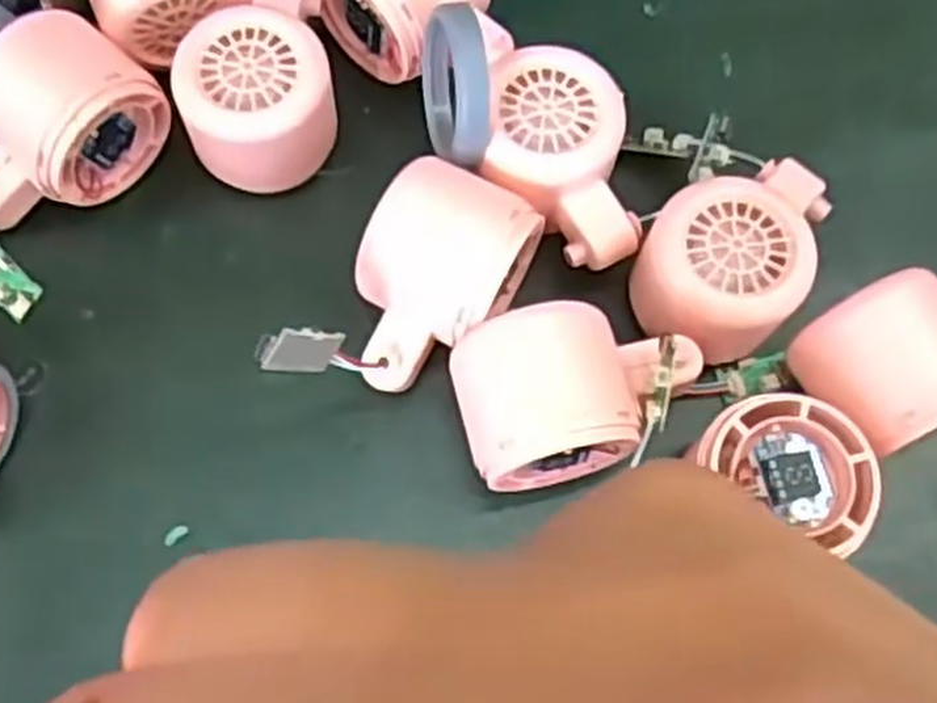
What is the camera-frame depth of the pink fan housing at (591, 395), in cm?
35.4
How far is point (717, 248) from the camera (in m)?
0.350
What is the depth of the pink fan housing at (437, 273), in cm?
36.1
